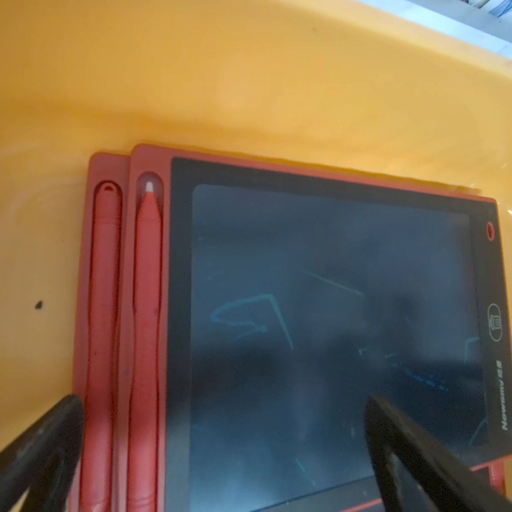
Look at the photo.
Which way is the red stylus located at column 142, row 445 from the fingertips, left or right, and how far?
1.1 in to the left
